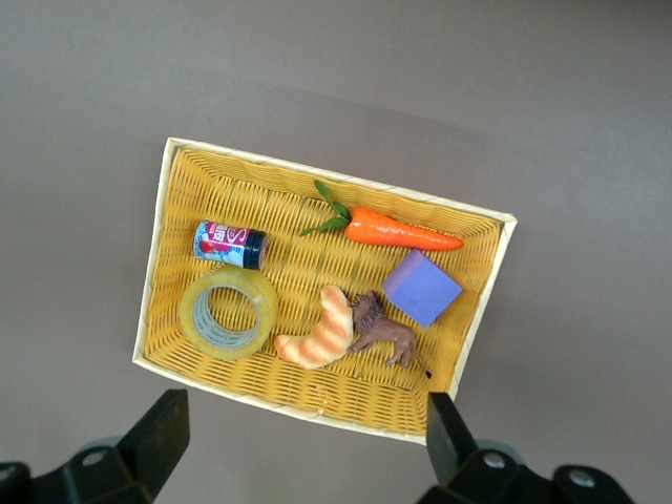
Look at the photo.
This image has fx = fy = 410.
1. So how far away from us is the spot at pixel [227, 59] in this picture in centimetres?
48.3 cm
2. What distance separates the spot at pixel [309, 397] from the camera in centimetres?
50.3 cm
3. Find the depth of the spot at pixel [207, 415]. In centimetres, please.
56.7 cm
4. Estimate the distance from the camera to the spot at pixel [6, 134]. In centimetres, please.
51.1 cm
5. If you measured straight from the spot at pixel [179, 341] to the spot at pixel [309, 397] with a ruler, what would you get in centimetres?
18.4 cm
